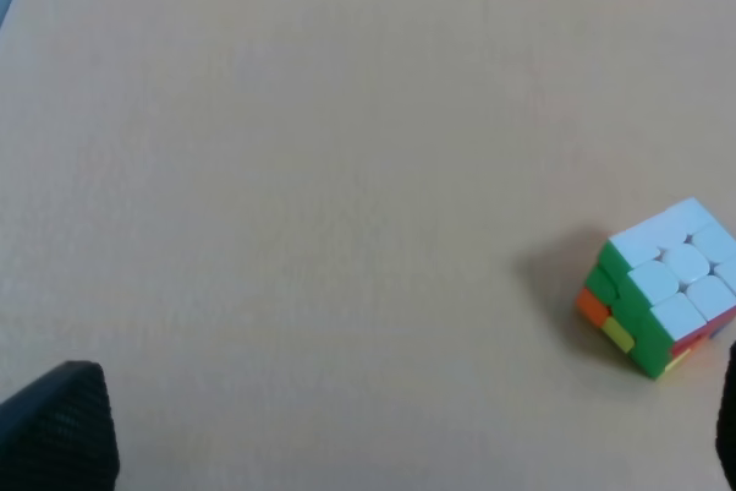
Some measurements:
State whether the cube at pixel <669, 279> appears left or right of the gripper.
right

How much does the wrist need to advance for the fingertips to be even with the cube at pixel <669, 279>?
200 mm

